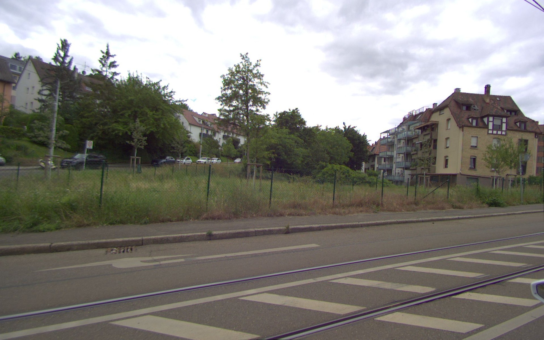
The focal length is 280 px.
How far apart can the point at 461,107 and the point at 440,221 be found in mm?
45767

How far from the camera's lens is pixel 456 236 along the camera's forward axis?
6763 millimetres

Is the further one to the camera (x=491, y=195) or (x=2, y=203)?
(x=491, y=195)

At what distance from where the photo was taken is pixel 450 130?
44.8 m

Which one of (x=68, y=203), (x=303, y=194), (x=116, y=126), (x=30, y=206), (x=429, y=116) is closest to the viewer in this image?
(x=30, y=206)

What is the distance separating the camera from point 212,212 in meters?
8.31

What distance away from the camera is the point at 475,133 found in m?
43.3

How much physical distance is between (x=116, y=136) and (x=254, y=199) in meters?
33.4

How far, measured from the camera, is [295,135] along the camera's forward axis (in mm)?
53501

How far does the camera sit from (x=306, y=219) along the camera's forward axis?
27.9 ft

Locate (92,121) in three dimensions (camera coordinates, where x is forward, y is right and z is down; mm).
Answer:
(35794, -23270, -6170)

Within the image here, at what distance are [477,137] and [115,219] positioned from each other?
51.2 m

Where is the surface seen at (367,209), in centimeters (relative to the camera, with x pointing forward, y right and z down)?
(1071, 359, 138)

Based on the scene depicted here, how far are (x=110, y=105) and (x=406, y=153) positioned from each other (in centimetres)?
5603

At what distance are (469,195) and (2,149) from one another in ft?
125

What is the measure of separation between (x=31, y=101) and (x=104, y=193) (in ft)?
189

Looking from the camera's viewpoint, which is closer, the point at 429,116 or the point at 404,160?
the point at 429,116

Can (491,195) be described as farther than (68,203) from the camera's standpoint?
Yes

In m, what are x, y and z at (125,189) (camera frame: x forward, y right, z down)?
(8.37, -4.47, 0.50)

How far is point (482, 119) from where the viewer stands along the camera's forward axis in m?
43.8

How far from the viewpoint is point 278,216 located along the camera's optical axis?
8552 mm

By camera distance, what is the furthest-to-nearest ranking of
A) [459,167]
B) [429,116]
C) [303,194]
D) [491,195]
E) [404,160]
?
[404,160]
[429,116]
[459,167]
[491,195]
[303,194]

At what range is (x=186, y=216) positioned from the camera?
8.01m
